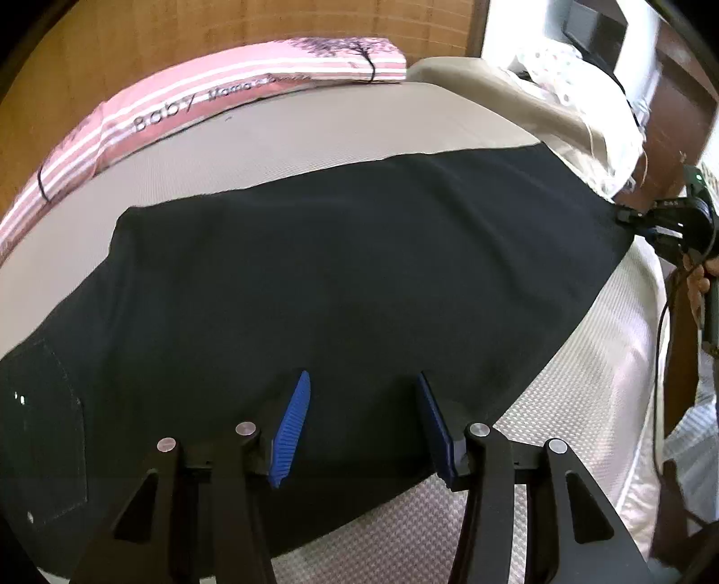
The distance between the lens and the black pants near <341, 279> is fifteen centimetres.
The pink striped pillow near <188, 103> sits twenty-five centimetres from the camera.
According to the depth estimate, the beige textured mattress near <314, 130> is twenty-seven centimetres from the camera.
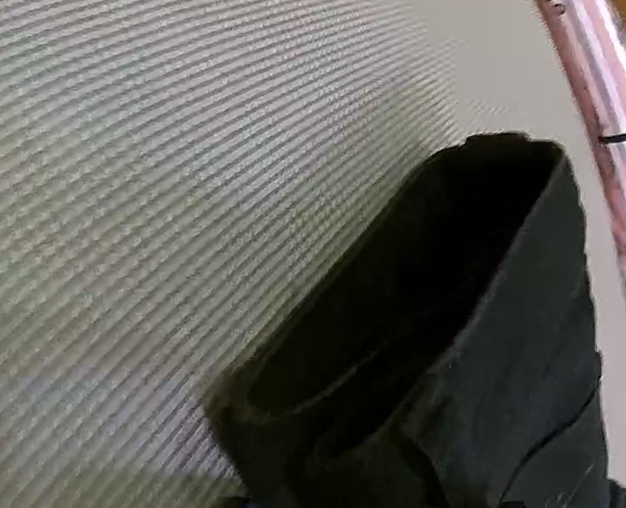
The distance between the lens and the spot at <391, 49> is twenty-two centimetres.
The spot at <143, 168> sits twelve centimetres from the camera.
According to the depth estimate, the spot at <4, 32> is ten centimetres from the camera.
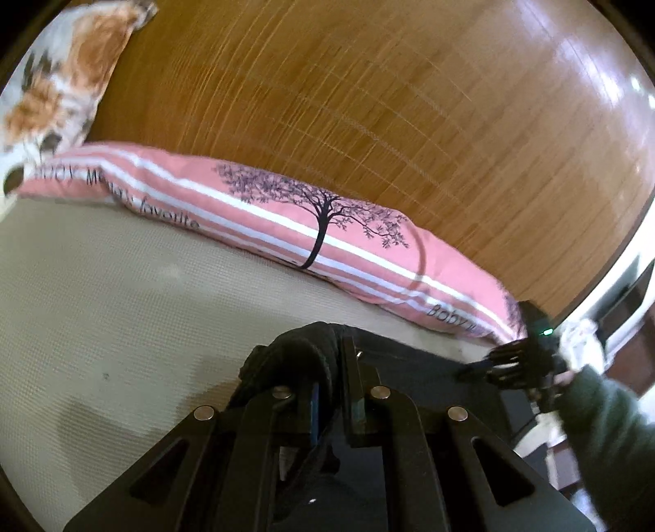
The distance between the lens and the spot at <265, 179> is twenty-six centimetres.
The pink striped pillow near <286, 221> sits twenty-five centimetres from the camera.
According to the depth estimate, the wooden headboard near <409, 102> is thirty centimetres from the camera.
